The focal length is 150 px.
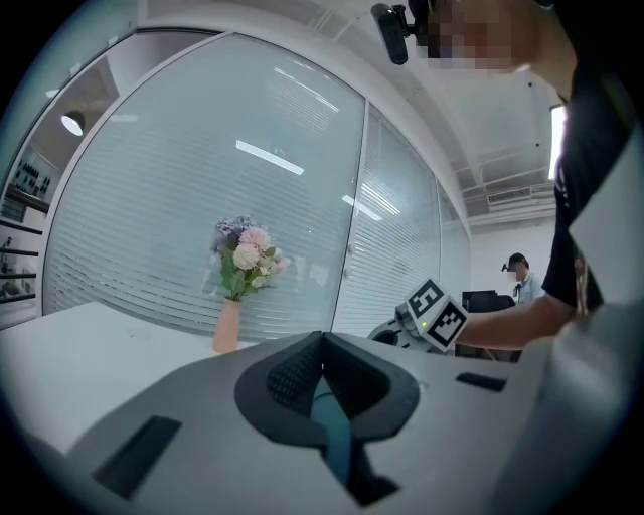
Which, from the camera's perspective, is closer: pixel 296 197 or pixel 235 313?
pixel 235 313

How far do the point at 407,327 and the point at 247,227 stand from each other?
0.345m

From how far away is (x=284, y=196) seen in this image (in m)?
0.488

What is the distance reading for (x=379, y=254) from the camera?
718 millimetres

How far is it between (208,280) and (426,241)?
1.330 meters

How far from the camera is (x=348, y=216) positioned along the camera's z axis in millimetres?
624

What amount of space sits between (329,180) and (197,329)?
697 millimetres

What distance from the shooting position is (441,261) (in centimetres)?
121.4

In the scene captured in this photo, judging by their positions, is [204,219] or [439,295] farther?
[204,219]

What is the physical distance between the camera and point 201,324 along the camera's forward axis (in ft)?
1.132

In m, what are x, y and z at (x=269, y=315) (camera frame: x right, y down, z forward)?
(-0.167, 0.183, 0.447)

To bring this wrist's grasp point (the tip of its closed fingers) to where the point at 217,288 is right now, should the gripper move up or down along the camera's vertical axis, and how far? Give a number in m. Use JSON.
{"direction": "down", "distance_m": 0.034}

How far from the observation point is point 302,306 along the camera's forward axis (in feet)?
1.649

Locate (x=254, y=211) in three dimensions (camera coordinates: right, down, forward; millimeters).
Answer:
(-211, -143, 437)

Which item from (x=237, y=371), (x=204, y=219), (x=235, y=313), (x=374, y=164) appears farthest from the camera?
(x=374, y=164)

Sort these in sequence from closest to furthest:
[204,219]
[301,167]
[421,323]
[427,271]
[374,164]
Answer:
[421,323]
[204,219]
[301,167]
[374,164]
[427,271]

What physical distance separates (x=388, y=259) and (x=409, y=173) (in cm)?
79.3

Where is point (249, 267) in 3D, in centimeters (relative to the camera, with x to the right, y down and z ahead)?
(-13.5, 1.8, 26.4)

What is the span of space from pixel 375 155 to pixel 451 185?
1974mm

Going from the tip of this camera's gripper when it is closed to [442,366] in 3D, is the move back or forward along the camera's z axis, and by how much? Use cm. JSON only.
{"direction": "back", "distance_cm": 6.5}

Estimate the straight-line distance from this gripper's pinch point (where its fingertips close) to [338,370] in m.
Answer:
0.032

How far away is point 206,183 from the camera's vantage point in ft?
1.191

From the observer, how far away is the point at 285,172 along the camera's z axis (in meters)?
0.492

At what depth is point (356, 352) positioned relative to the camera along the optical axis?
7.8 cm

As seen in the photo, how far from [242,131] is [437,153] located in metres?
2.518

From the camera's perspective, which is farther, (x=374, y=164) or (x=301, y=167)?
(x=374, y=164)

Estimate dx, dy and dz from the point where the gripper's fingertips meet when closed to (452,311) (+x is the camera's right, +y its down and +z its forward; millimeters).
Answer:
(162, 17, 46)
